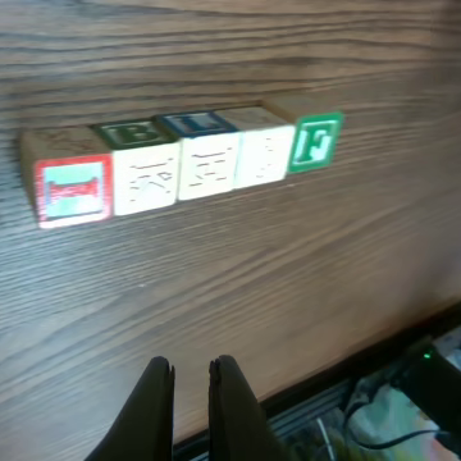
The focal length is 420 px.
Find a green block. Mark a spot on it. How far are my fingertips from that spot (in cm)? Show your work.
Where the fingertips would meet: pixel (181, 378), depth ≈ 9.5 cm
Green block: pixel (319, 127), depth ≈ 20.5 cm
Ahead = object depth - fingertip depth = 20.5 - 9.5 = 11.0 cm
Right of the fingertips ≈ 6.7 cm
Down from the fingertips ≈ -8.5 cm
Distance = √(ahead² + right² + down²) = √(11.0² + 6.7² + (-8.5)²) = 15.4 cm
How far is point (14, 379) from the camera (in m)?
0.24
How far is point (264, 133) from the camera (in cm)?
19.1
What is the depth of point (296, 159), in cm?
21.0
